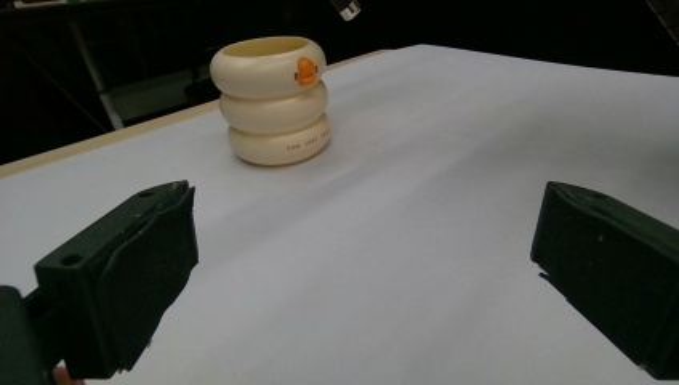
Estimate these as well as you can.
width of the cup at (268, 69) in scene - 95 mm
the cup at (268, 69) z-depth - 277 mm
